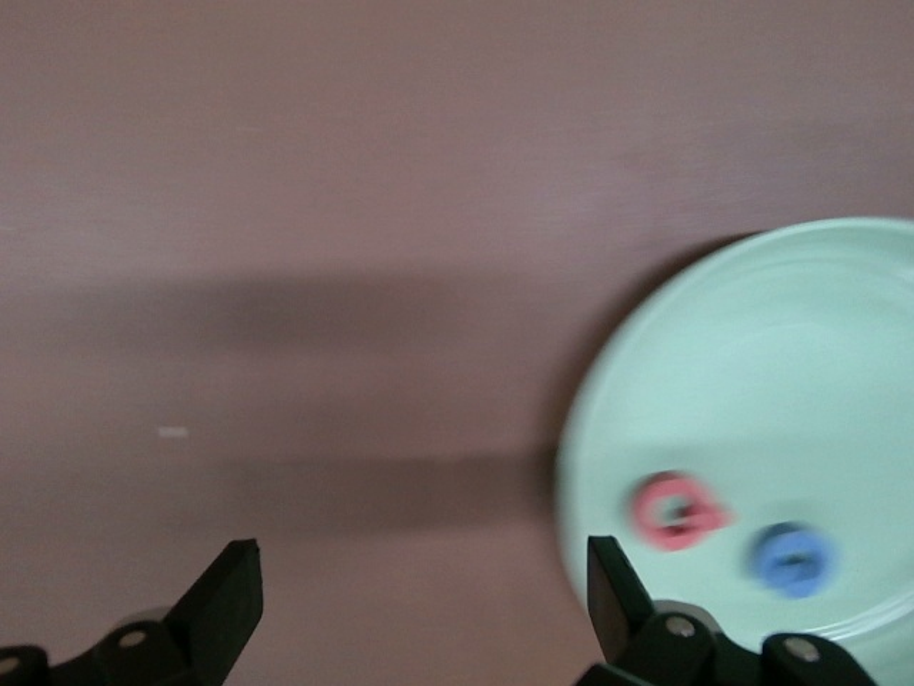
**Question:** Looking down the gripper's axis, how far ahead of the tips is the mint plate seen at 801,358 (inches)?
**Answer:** Close to 2.4 inches.

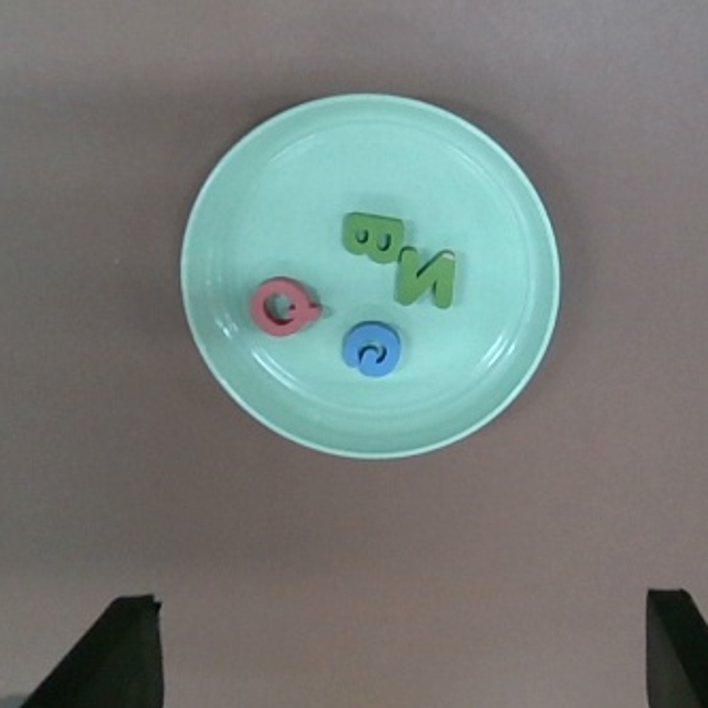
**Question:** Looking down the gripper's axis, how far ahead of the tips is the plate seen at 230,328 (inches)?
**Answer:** Close to 11.5 inches.

